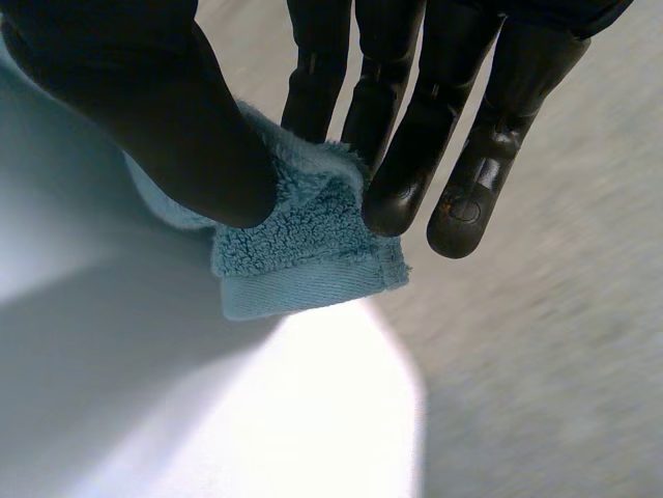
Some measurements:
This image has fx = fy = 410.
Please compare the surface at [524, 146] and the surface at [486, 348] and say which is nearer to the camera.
surface at [524, 146]
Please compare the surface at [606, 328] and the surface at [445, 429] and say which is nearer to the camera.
surface at [606, 328]
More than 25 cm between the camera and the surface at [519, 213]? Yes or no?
Yes.
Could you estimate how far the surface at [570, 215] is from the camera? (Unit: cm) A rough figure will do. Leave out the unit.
53
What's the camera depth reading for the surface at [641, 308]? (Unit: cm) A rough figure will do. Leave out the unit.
53
